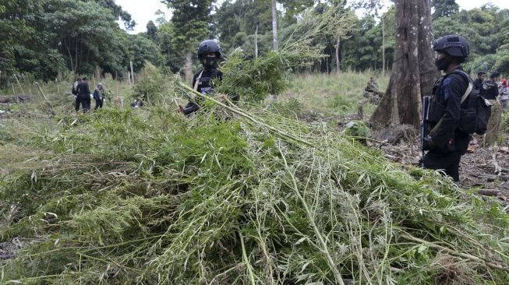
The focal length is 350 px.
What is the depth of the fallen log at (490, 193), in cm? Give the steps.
Opposite edges: (477, 192), (499, 192)
Actual size ≈ 22.1 cm
Size in pixels = 499 - 477 = 22 px
Depth = focal length · actual size / size in pixels = 350 · 22.1 / 22 = 351.6 cm
